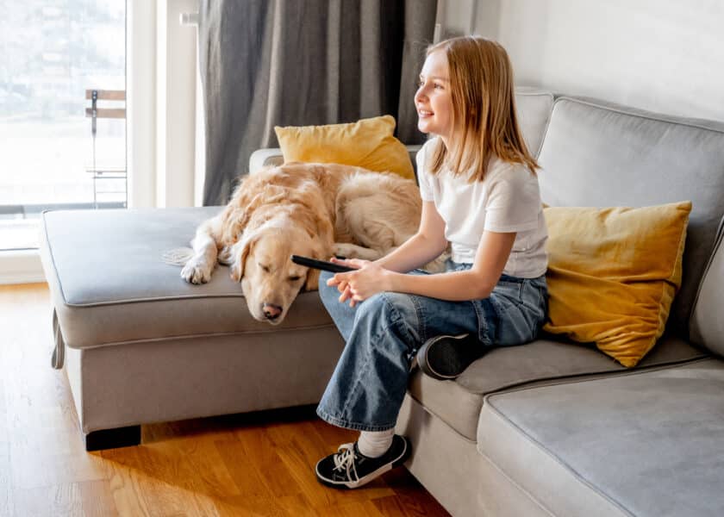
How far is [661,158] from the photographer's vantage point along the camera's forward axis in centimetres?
218

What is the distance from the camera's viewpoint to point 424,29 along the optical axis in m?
3.59

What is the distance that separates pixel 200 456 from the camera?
226 cm

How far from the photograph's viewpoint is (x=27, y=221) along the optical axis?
3693mm

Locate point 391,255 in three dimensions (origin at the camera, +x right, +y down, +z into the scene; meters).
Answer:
(0.08, -0.01, 2.17)

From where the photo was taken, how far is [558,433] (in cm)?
157

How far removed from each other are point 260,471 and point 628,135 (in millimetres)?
1370

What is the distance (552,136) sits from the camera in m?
2.54

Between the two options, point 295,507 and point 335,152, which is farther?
point 335,152

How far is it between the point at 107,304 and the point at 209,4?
168cm

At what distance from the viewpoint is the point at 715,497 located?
4.44 ft

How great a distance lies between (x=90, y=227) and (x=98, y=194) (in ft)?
4.09

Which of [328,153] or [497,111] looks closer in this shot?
[497,111]

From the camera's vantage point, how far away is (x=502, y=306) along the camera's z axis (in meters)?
1.95

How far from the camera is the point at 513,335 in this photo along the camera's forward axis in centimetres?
195

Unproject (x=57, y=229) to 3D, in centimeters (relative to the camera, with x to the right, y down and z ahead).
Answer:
(-97, -9, 261)

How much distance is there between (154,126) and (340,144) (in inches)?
43.0

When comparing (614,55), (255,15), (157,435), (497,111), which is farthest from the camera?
(255,15)

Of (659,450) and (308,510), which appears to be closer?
(659,450)

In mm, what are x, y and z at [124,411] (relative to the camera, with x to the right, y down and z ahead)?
(-646, 416, 2229)

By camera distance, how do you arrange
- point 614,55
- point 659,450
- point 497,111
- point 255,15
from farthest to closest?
point 255,15
point 614,55
point 497,111
point 659,450

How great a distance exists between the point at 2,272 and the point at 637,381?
273 centimetres

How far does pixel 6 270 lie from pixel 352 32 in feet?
5.94
